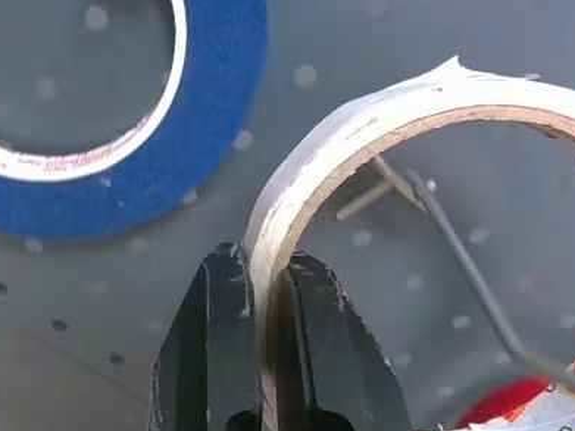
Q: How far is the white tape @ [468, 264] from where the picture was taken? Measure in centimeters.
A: Approximately 19.8 cm.
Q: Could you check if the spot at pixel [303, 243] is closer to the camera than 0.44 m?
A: yes
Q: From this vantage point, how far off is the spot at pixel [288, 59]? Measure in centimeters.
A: 15.9 cm, roughly.
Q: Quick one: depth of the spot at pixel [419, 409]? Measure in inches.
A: That's 9.2 in.
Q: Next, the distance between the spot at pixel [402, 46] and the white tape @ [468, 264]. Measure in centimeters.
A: Around 7.7 cm.
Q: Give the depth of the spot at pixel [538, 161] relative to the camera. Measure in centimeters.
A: That's 17.9 cm.
